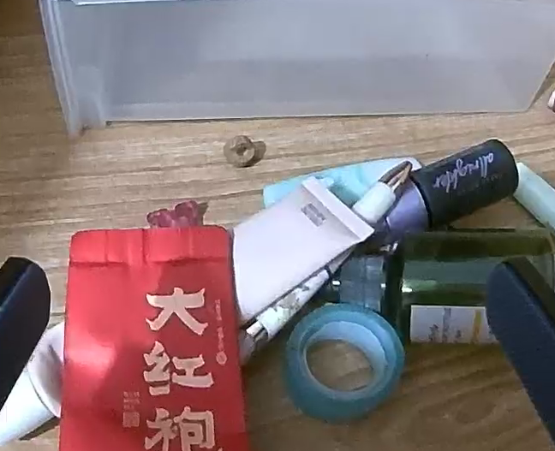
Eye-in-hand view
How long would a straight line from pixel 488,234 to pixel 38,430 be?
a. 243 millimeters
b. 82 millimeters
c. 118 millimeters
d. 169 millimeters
d

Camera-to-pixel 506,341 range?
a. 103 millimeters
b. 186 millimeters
a

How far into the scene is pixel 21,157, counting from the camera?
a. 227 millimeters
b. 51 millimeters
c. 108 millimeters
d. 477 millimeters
a

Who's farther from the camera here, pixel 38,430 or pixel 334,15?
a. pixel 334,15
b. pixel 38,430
a

